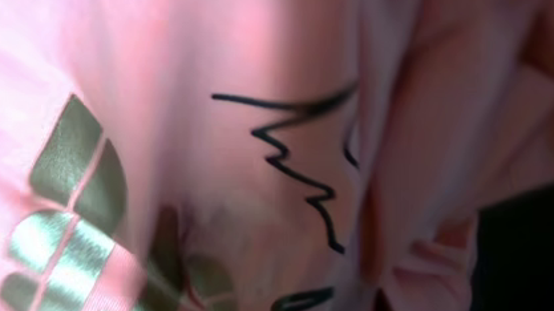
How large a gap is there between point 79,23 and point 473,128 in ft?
0.231

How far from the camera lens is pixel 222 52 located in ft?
0.220

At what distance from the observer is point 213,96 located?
2.78 inches

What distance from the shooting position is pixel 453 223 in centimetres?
8.9

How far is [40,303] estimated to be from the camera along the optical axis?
0.274 ft

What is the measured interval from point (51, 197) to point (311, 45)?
2.17 inches

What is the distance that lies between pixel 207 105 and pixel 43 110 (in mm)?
31

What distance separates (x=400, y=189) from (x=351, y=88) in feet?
0.073

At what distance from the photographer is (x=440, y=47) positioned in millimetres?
74

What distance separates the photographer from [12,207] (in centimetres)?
8.1

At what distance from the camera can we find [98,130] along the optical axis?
0.249ft

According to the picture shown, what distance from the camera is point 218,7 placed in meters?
0.064

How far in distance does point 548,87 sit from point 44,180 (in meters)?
0.094

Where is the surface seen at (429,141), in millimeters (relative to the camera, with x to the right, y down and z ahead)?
(27, -2, 78)

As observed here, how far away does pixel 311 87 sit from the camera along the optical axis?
6.9cm

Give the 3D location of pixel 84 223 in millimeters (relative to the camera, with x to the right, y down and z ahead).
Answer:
(-37, 13, 80)

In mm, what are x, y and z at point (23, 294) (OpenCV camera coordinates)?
(-52, 28, 84)
